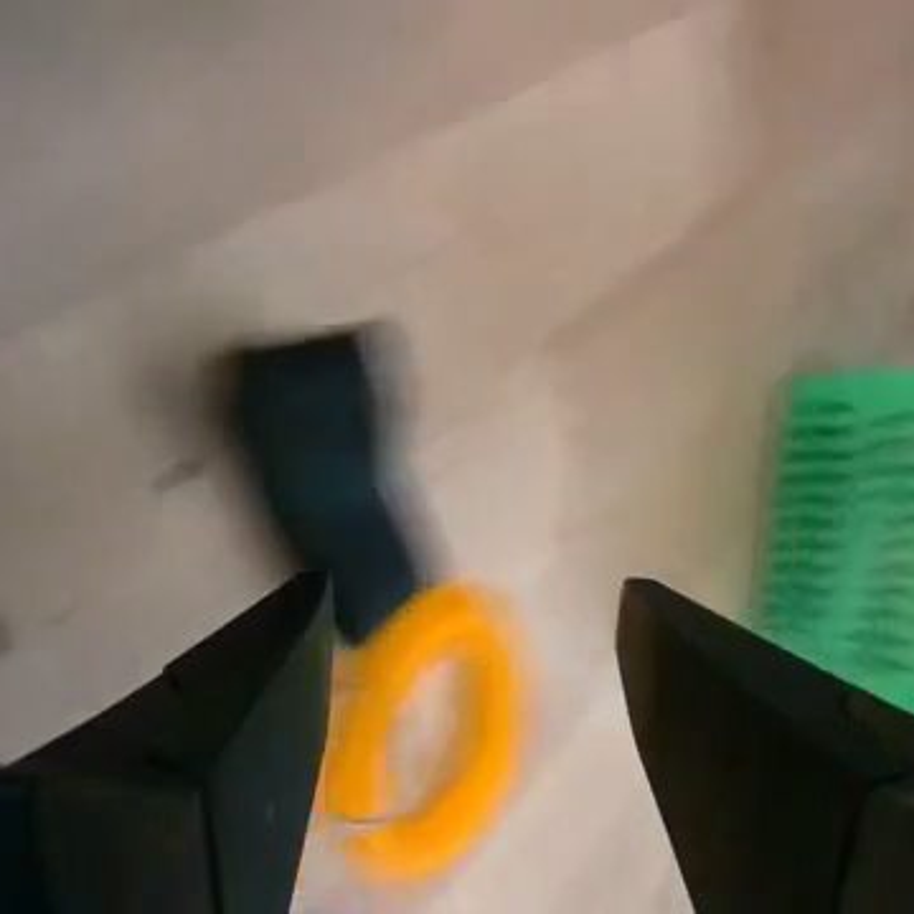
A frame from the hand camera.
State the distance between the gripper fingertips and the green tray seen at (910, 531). 194 mm.
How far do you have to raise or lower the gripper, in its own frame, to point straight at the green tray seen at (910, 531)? Down: 45 mm.
